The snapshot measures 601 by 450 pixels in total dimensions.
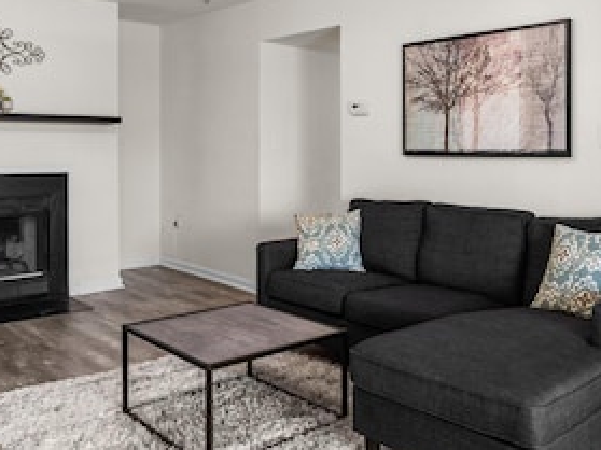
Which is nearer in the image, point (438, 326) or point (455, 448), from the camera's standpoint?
point (455, 448)

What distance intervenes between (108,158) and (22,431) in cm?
312

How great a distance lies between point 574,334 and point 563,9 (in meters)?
1.81

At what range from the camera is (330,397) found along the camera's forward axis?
11.0 feet

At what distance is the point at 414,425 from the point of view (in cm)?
246

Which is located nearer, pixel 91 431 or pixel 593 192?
pixel 91 431

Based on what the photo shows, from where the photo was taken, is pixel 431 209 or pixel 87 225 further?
pixel 87 225

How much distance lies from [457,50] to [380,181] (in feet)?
3.52

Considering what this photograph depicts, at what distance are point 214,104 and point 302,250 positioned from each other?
2378mm

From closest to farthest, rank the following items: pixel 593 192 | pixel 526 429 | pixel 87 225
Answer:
1. pixel 526 429
2. pixel 593 192
3. pixel 87 225

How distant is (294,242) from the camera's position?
4.25m

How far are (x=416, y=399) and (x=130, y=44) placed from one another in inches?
200

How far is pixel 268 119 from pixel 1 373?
2872mm

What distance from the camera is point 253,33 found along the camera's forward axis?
545 cm

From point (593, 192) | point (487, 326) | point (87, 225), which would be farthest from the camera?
point (87, 225)

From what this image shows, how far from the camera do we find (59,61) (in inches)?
206

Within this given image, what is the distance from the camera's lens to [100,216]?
18.5 feet

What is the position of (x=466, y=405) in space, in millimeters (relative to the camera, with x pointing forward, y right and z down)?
(2278, 545, 584)

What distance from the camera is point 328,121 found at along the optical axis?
19.3 ft

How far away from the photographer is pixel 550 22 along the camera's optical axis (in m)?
3.53

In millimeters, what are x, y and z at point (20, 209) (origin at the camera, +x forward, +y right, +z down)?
(5125, -2213, -134)

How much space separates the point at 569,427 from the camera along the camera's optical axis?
7.50ft

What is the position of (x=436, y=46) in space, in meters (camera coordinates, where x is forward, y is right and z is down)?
(4.08, 0.86, -1.15)
